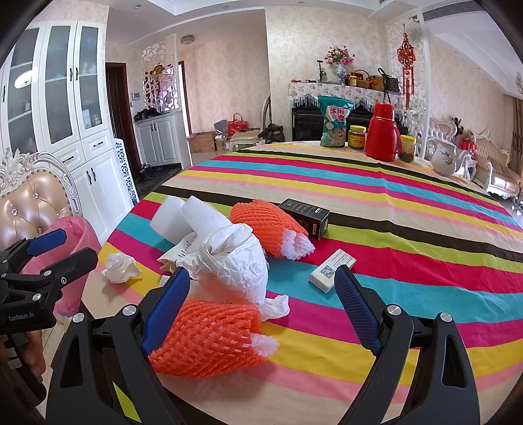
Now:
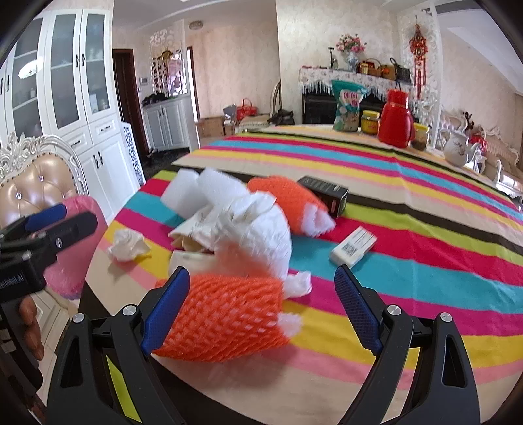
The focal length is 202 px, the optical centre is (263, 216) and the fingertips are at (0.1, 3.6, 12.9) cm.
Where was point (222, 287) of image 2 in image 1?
[203, 312]
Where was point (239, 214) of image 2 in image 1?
[217, 247]
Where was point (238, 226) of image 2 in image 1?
[216, 258]
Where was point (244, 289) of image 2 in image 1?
[221, 315]
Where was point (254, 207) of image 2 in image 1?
[231, 239]
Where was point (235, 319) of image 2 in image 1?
[213, 341]
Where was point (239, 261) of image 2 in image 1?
[219, 288]
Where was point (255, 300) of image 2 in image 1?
[230, 325]
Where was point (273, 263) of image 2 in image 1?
[248, 290]
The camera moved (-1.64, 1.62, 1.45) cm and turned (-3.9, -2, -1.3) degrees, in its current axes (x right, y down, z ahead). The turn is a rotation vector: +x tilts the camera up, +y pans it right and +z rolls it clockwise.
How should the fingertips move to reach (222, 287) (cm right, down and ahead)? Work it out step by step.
Same point in image 1: (203, 312)
Lens distortion: too large to triangulate
Estimated depth ≈ 13.5 cm
Right of the camera ≈ -2.9 cm
Down from the camera ≈ 5.0 cm
From the fingertips = (right, down, depth) - fingertips = (-2.9, 5.0, 13.5) - (0.1, 3.6, 12.9) = (-3.0, 1.4, 0.6) cm
Between the fingers? maybe
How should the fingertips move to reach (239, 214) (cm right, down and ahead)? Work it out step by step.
Same point in image 1: (217, 247)
Lens distortion: small
With the camera's turn undone = (217, 247) rotated by (3.9, 2, 1.3) degrees = (224, 232)
Disparity in y = 232 - 214 = 18 px
Pixels from centre = 232 - 216 = 16 px
Depth = (focal length * move down - pixels from centre * move ahead) / disparity = (202 * 1.62 - 16 * 1.45) / 18 = (327.24 - 23.2) / 18 = 304.04 / 18 = 16.9 cm
Right of the camera = (x - centre x) * depth / focal length = (239 - 263) * 16.9 / 202 = -2.0 cm
Down from the camera = (y - centre y) * depth / focal length = (214 - 216) * 16.9 / 202 = -0.2 cm
From the fingertips = (right, down, depth) - fingertips = (-2.0, -0.2, 16.9) - (0.1, 3.6, 12.9) = (-2.1, -3.8, 4.0) cm
Between the fingers? no
